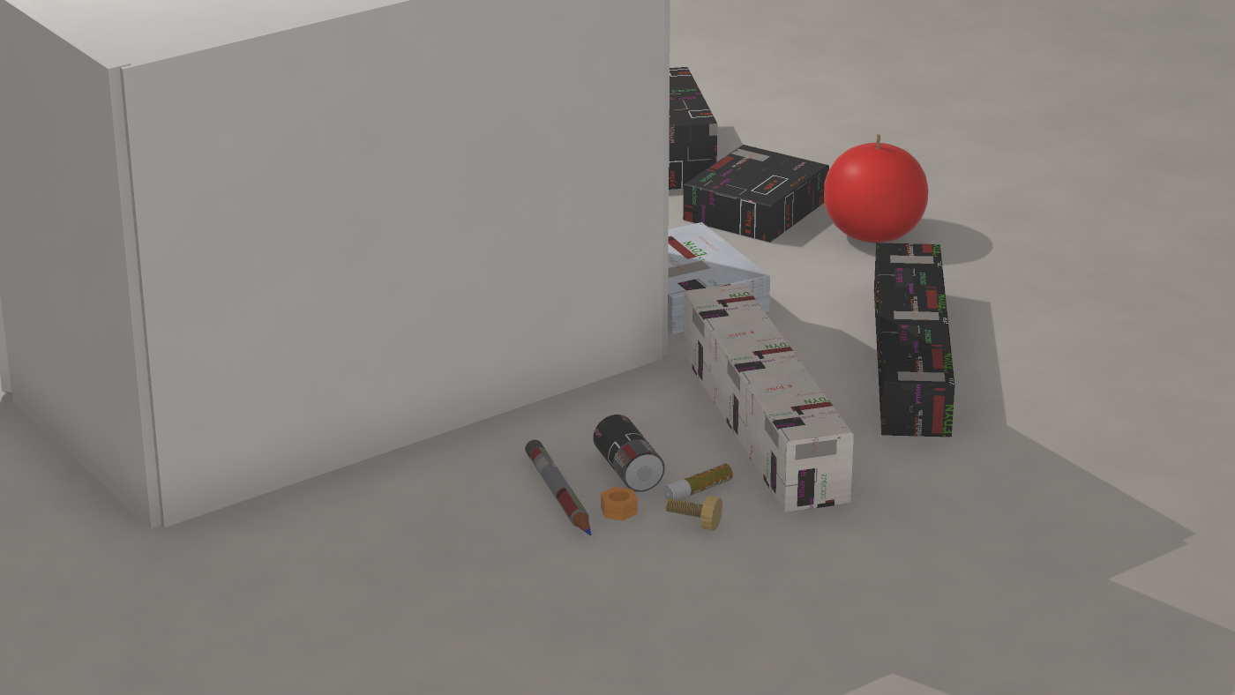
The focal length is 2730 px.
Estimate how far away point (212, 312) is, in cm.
152.7
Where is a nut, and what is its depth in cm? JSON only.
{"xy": [618, 504], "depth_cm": 156.7}
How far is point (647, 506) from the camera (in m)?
1.58
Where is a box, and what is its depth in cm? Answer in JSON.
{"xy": [913, 341], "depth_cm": 168.8}
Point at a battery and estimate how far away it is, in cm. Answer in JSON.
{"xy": [698, 482], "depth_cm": 159.2}
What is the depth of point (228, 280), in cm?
152.6
